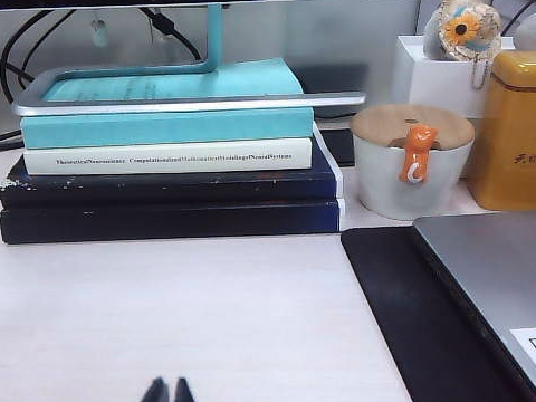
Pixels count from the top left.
gripper approach offset of the yellow tin at (523,151) (meters): 0.33
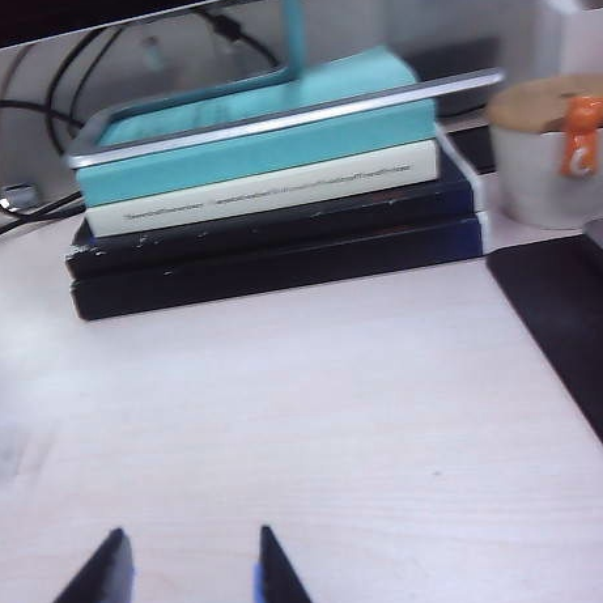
gripper approach offset of the lid at (530,107) (meters): 0.35
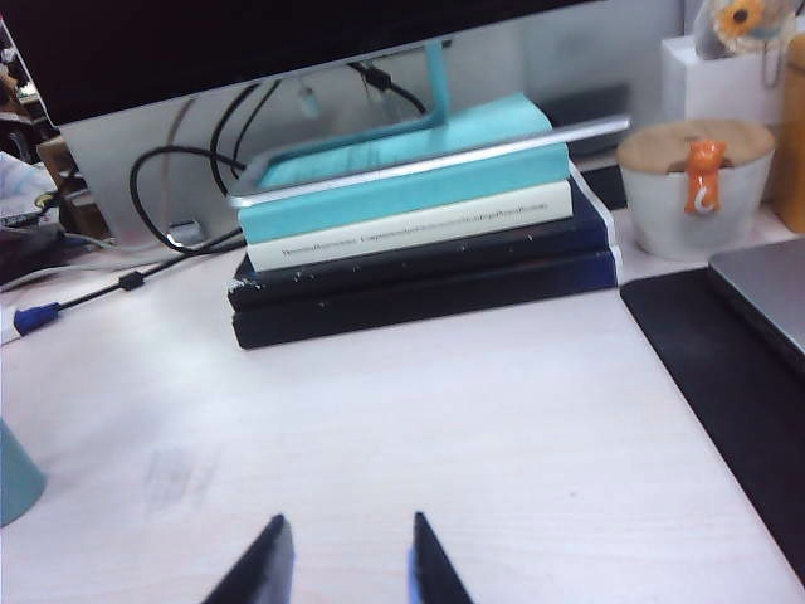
gripper approach offset of the lid at (658,150) (meters): 0.35
